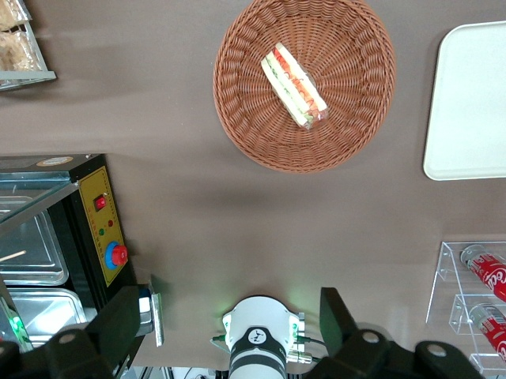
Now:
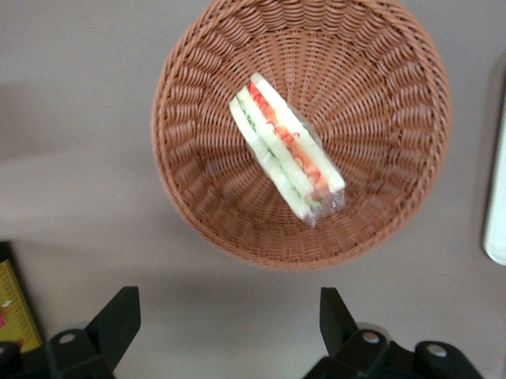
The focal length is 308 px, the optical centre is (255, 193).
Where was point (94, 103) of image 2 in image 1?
[172, 59]
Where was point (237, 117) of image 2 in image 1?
[266, 70]
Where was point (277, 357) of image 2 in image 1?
[281, 246]
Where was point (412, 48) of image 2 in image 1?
[373, 31]
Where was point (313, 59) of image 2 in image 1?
[314, 35]
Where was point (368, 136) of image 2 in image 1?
[347, 87]
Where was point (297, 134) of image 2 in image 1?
[302, 79]
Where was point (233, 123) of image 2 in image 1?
[262, 74]
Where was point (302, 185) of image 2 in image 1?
[303, 107]
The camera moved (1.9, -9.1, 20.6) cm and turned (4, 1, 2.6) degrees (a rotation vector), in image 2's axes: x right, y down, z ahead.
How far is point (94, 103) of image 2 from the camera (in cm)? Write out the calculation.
In image 1: (172, 59)
Lens distortion: small
Corrected for the turn = (172, 59) rotated by (-4, -1, -2.6) degrees = (163, 87)
Disparity in x = 163 - 94 = 69 px
Pixels from centre = 163 - 255 = -92 px
Depth = (focal length * move right - pixels from centre * move ahead) / disparity = (308 * 1.9 - (-92) * 20.6) / 69 = (585.2 - (-1895.2)) / 69 = 2480.4 / 69 = 35.9 cm
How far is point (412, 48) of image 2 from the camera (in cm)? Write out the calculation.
In image 1: (373, 31)
Lens distortion: small
Corrected for the turn = (373, 31) rotated by (-4, -1, -2.6) degrees = (356, 54)
Disparity in x = 356 - 412 = -56 px
Pixels from centre = 356 - 255 = 101 px
Depth = (focal length * move right - pixels from centre * move ahead) / disparity = (308 * 1.9 - 101 * 20.6) / (-56) = (585.2 - 2080.6) / (-56) = -1495.4 / (-56) = 26.7 cm
